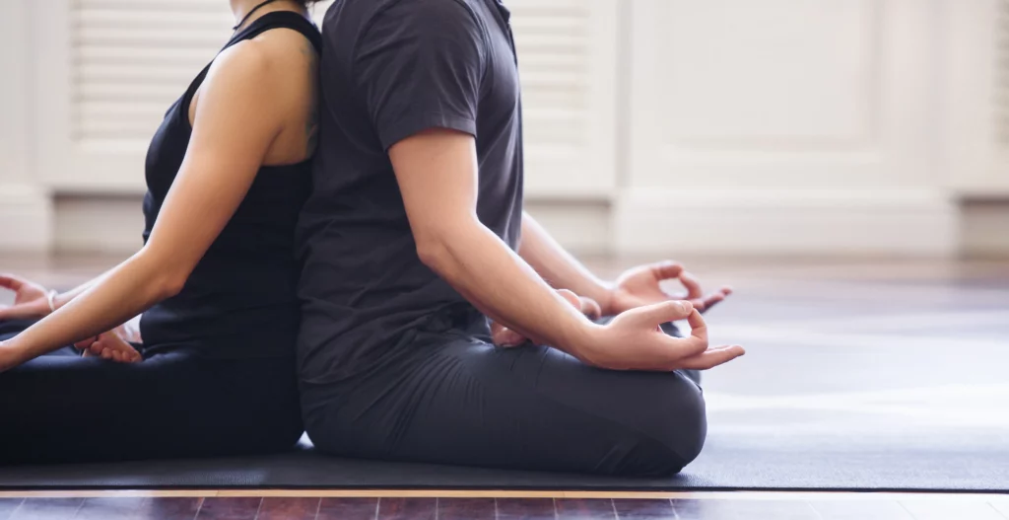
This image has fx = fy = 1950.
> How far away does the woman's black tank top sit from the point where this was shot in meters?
Approx. 2.48 m.
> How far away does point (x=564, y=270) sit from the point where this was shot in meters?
Approx. 2.85 m.
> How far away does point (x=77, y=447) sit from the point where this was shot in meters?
Approx. 2.45 m.
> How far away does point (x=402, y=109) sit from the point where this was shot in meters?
Approx. 2.30 m.
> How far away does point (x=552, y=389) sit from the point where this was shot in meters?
Approx. 2.36 m.
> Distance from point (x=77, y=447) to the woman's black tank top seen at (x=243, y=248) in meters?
Approx. 0.33 m.
